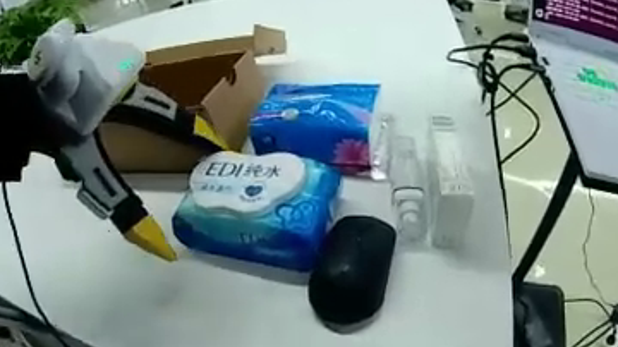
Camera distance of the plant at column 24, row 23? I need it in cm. approx. 78.6 cm
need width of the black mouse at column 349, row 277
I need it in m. approx. 0.056 m
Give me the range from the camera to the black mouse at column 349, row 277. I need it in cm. approx. 26.1 cm
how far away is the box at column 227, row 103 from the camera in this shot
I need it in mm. approx. 407 mm
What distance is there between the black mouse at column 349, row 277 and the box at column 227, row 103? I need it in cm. approx. 25.4 cm
